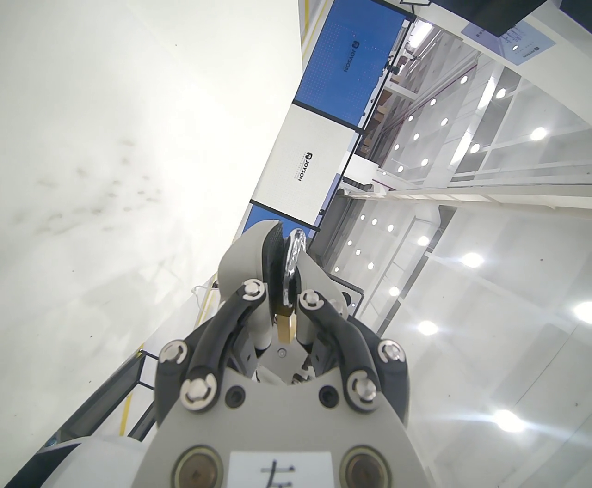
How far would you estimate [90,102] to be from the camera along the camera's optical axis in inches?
4.43

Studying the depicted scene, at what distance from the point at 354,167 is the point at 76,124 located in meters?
5.880

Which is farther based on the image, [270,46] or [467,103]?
[467,103]

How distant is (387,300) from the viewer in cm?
543.0

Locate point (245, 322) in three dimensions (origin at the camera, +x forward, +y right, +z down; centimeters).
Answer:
(8.6, -1.6, 3.1)

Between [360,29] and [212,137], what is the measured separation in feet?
11.404

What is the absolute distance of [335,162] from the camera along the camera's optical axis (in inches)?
114.83

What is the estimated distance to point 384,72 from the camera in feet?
8.514

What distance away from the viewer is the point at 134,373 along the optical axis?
1910 millimetres

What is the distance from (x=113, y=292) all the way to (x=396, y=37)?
3.705m

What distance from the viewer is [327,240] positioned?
293.59 inches

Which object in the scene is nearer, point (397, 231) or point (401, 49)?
point (401, 49)

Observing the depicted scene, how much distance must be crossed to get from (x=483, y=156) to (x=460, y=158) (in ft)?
1.425

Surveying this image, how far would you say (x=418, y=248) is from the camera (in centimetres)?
502.8

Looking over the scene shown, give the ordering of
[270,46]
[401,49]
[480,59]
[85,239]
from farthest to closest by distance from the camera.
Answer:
[480,59] > [401,49] > [270,46] > [85,239]

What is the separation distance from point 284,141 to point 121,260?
3.073 metres

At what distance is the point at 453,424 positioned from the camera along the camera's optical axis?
3.398 meters

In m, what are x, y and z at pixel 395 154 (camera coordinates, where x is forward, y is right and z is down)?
(6.126, 3.026, -2.513)

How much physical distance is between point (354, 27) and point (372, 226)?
16.254ft

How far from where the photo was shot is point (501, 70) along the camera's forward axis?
3.752 meters

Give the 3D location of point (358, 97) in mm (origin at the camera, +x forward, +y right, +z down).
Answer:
(2708, 890, -1834)

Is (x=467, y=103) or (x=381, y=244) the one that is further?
(x=381, y=244)

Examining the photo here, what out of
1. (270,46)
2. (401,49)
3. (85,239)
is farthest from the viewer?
(401,49)
